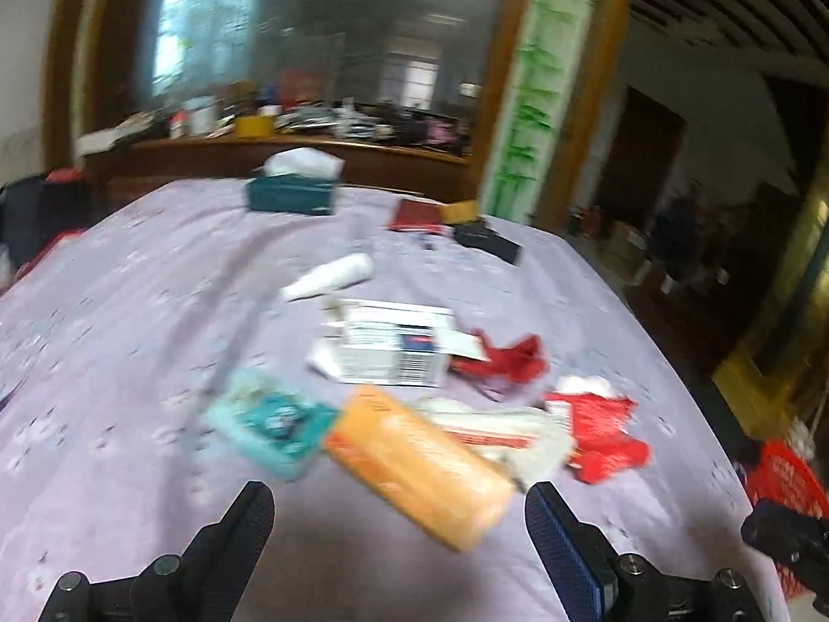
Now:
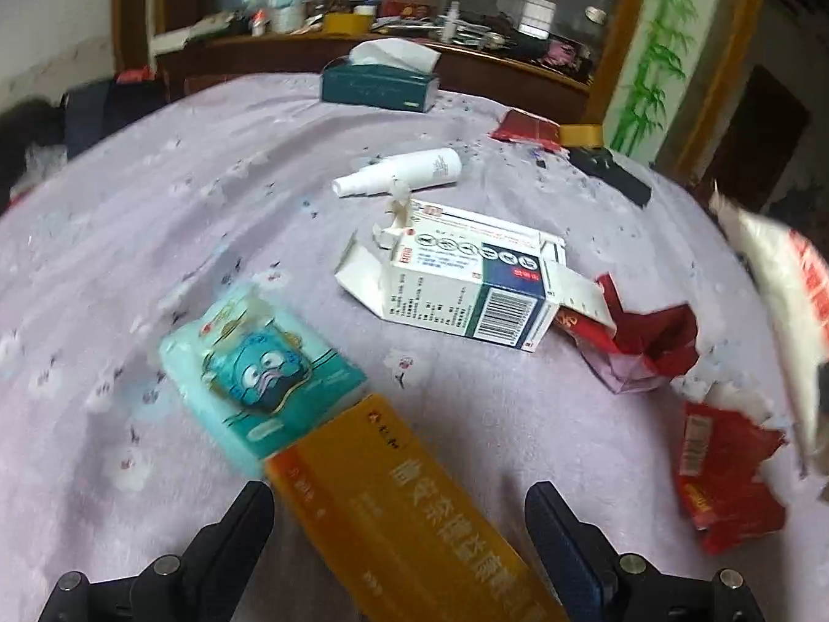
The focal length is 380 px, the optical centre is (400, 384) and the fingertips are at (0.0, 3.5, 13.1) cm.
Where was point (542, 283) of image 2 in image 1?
[437, 343]
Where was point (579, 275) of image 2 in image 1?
[460, 333]
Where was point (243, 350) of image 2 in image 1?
[266, 408]
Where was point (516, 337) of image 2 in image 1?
[425, 379]
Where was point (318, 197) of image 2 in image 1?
[274, 303]
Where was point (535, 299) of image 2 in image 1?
[434, 354]
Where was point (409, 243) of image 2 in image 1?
[348, 331]
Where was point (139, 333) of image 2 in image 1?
[185, 406]
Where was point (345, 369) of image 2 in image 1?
[330, 410]
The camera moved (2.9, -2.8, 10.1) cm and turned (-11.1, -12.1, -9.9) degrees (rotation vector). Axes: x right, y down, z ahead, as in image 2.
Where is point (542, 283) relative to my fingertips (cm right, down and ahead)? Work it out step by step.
Match in image 1: (437, 343)
Lens distortion: small
Without the rotation = (437, 343) rotated by (11.1, 12.1, 9.9) degrees = (538, 277)
Shift in y = 277 - 283 = -6 px, too small to triangulate
Depth ~ 15.8 cm
Right of the camera ~ 6.4 cm
Down from the camera ~ -4.6 cm
Offset = (right, down, depth) - fingertips = (6.4, -4.6, 15.8) - (0.0, 3.5, 13.1) = (6.4, -8.1, 2.7) cm
If I closed now, would that point be between the fingertips? no
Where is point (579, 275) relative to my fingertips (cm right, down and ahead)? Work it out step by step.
Match in image 1: (460, 333)
Lens distortion: too large to triangulate
Depth ~ 17.3 cm
Right of the camera ~ 9.1 cm
Down from the camera ~ -5.6 cm
Offset = (right, down, depth) - fingertips = (9.1, -5.6, 17.3) - (0.0, 3.5, 13.1) = (9.1, -9.1, 4.2) cm
If I closed now, would that point be between the fingertips? no
